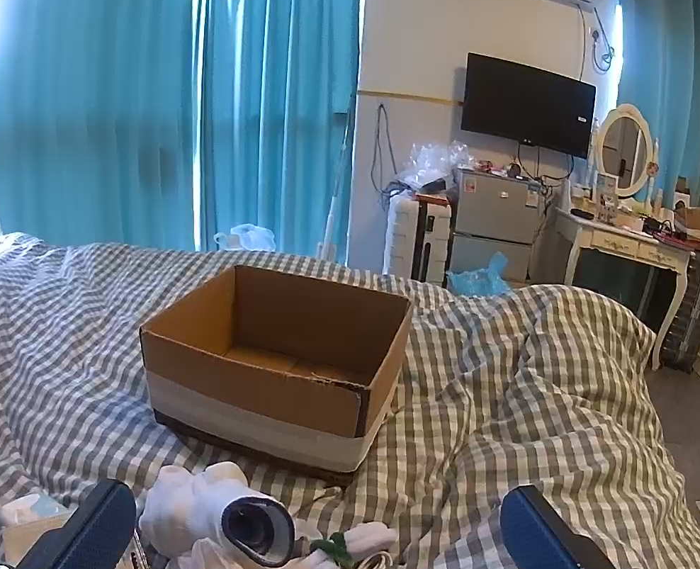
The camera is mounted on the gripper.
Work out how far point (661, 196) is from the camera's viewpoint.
Point (661, 196) sits about 79.7 in away.
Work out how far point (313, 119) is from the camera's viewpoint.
Point (313, 119) sits about 92.4 in away.
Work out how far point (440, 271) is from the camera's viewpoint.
Point (440, 271) sits about 80.5 in away.
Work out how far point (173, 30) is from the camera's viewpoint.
Point (173, 30) sits about 75.4 in away.
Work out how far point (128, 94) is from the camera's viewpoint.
Point (128, 94) sits about 65.5 in away.
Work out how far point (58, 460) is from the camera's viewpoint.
Point (58, 460) sits about 12.4 in away.
